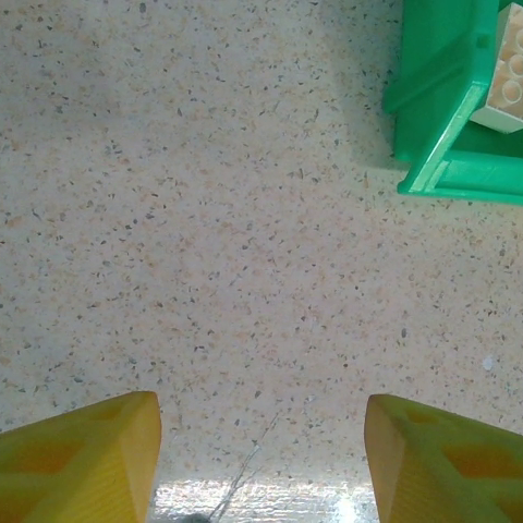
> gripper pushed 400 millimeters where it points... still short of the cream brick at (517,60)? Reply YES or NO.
NO
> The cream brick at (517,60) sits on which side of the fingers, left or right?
right
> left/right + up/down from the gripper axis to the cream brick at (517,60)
right 146 millimeters / up 66 millimeters
